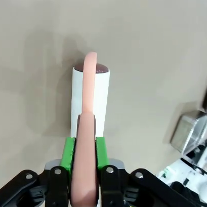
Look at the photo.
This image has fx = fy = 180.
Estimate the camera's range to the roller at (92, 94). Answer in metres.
0.188 metres.

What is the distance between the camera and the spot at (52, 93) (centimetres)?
22.3 centimetres from the camera.

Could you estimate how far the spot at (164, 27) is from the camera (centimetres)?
Depth: 31.6 centimetres.

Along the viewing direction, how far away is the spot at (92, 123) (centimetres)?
17.2 centimetres, roughly.

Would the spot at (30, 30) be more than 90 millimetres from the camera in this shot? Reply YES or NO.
YES

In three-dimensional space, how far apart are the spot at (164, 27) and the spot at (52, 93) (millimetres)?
Looks like 242 millimetres.

